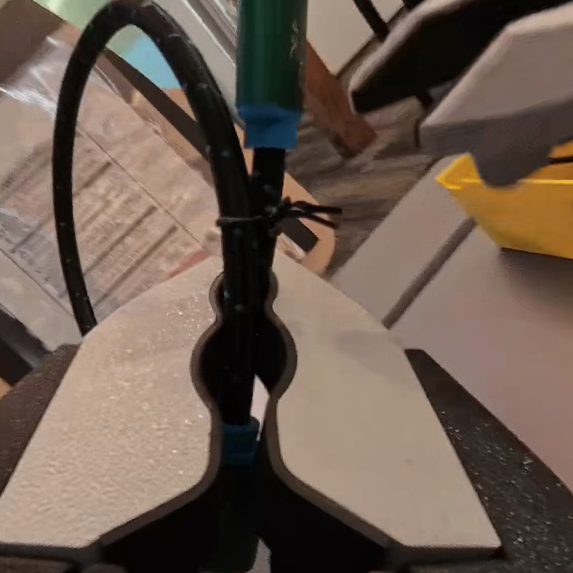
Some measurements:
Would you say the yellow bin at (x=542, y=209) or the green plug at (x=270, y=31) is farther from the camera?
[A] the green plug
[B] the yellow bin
B
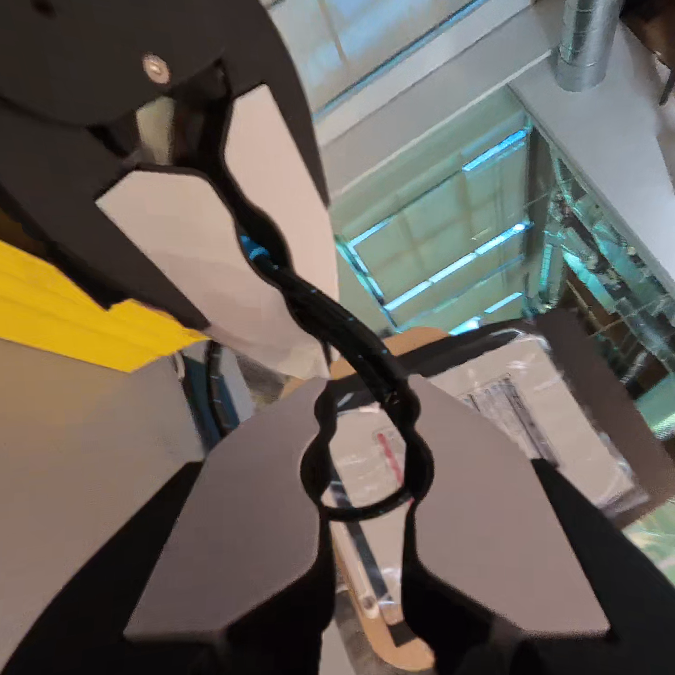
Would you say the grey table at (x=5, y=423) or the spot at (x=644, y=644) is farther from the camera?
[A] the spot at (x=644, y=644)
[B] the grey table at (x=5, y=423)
B
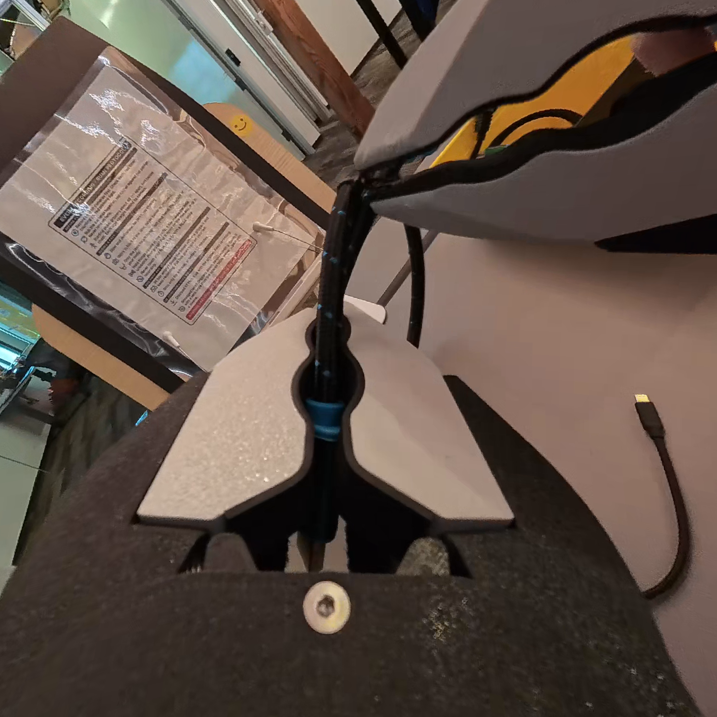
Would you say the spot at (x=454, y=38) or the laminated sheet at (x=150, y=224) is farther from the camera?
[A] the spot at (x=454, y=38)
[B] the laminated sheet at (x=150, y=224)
B
